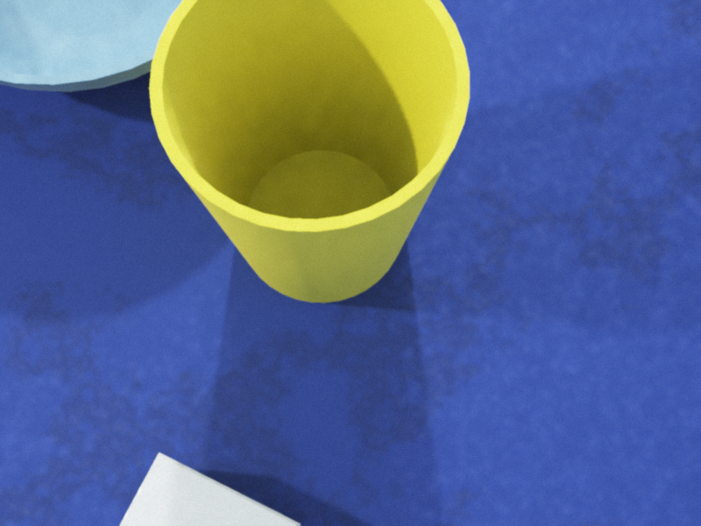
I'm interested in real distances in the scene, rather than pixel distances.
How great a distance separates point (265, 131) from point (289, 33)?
1.80 inches

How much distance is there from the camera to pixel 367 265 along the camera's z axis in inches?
12.82

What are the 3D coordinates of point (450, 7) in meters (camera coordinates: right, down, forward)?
(0.035, -0.090, 0.402)

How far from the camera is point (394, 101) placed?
334mm

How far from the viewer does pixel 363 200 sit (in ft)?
1.232

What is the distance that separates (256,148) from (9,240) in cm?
8.9

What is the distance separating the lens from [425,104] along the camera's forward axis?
0.314 metres

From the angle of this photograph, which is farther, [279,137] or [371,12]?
[279,137]

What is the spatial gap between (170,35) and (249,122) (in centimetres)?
6.7

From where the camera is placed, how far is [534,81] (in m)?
0.393

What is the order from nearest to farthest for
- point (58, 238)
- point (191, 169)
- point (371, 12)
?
point (191, 169), point (371, 12), point (58, 238)

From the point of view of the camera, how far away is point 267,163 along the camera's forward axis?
1.229 ft

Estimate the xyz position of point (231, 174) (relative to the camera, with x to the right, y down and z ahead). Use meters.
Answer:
(-0.037, -0.027, 0.351)

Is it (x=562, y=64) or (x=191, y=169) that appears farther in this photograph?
(x=562, y=64)

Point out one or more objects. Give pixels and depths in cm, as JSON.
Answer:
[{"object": "cup", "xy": [311, 128], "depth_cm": 36.8}]

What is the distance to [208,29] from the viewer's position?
0.298 m

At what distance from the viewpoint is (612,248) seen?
374 millimetres

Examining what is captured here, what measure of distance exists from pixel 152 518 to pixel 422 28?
6.01 inches
